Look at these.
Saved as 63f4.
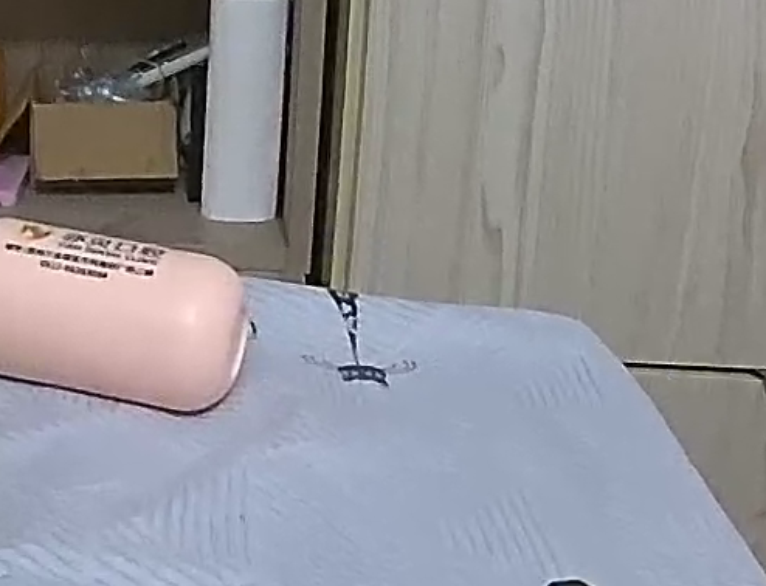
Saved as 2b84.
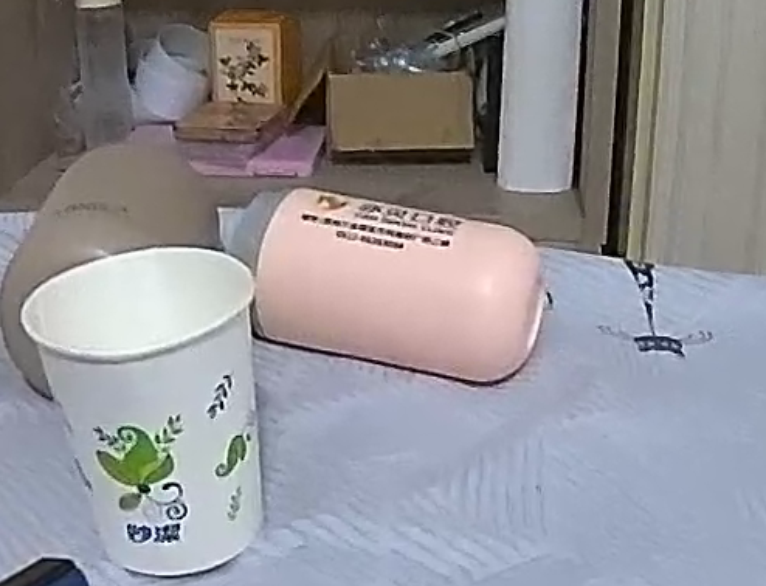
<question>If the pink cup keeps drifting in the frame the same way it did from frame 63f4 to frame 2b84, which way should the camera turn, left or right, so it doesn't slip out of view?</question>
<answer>right</answer>
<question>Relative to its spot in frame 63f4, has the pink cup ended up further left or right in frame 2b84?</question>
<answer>right</answer>
